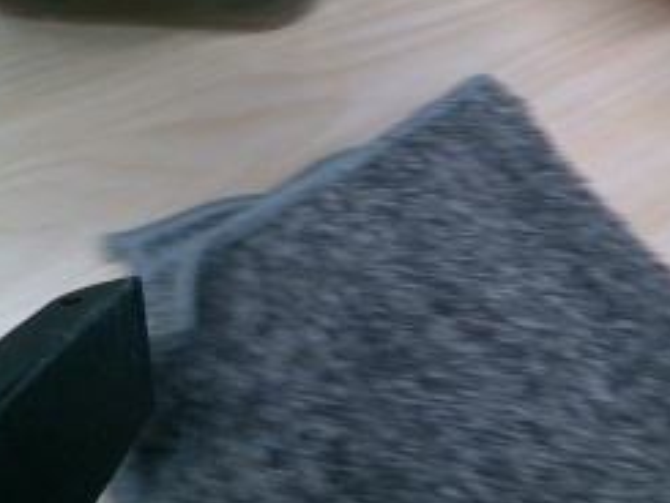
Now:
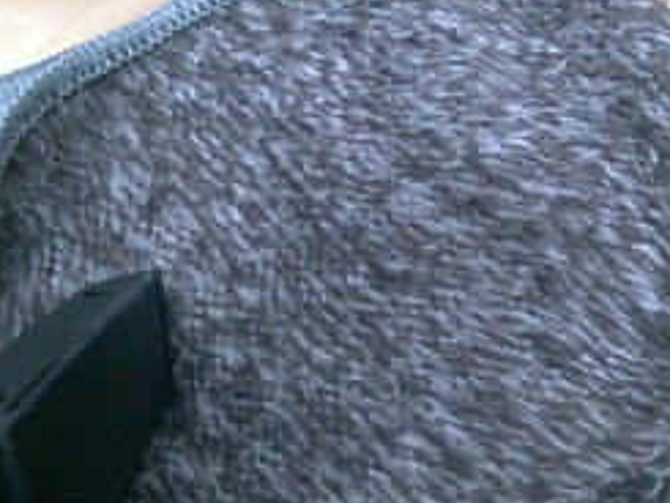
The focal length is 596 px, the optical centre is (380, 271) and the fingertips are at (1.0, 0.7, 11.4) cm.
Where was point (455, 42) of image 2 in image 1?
[465, 222]
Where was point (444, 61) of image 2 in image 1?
[458, 235]
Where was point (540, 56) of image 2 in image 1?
[523, 233]
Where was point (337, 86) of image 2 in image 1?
[388, 249]
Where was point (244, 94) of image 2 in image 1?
[326, 253]
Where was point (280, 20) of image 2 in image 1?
[349, 203]
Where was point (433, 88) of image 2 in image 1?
[451, 254]
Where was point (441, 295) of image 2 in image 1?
[465, 394]
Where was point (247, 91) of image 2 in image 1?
[328, 251]
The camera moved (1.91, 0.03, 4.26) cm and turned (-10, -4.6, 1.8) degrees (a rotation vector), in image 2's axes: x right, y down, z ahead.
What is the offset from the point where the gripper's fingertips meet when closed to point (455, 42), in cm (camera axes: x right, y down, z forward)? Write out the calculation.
Match in image 1: (465, 222)
Lens distortion: small
With the camera's turn undone = (465, 222) rotated by (10, 4.6, -1.8) degrees = (515, 109)
Shift in y = 109 - 42 = 67 px
Pixels from centre = 109 - 271 = -162 px
Depth = (focal length × move down - pixels from centre × move ahead) / shift = (596 × 0.03 - (-162) × 4.26) / 67 = (17.88 - (-690.12)) / 67 = 708 / 67 = 10.6 cm
Right of the camera = (x - centre x) × depth / focal length = (455 - 380) × 10.6 / 596 = 1.3 cm
Down from the camera = (y - centre y) × depth / focal length = (42 - 271) × 10.6 / 596 = -4.1 cm
From the fingertips = (right, down, depth) - fingertips = (1.3, -4.1, 10.6) - (1.0, 0.7, 11.4) = (0.3, -4.8, -0.8) cm
Would the fingertips close on that exact spot? no
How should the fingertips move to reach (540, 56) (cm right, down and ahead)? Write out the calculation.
Match in image 1: (523, 233)
Lens distortion: small
With the camera's turn undone = (523, 233) rotated by (10, 4.6, -1.8) degrees = (577, 119)
Shift in y = 119 - 56 = 63 px
Pixels from centre = 119 - 271 = -152 px
Depth = (focal length × move down - pixels from centre × move ahead) / shift = (596 × 0.03 - (-152) × 4.26) / 63 = (17.88 - (-647.52)) / 63 = 665.4 / 63 = 10.6 cm
Right of the camera = (x - centre x) × depth / focal length = (540 - 380) × 10.6 / 596 = 2.8 cm
Down from the camera = (y - centre y) × depth / focal length = (56 - 271) × 10.6 / 596 = -3.8 cm
From the fingertips = (right, down, depth) - fingertips = (2.8, -3.8, 10.6) - (1.0, 0.7, 11.4) = (1.8, -4.5, -0.8) cm
Would the fingertips close on that exact spot? no
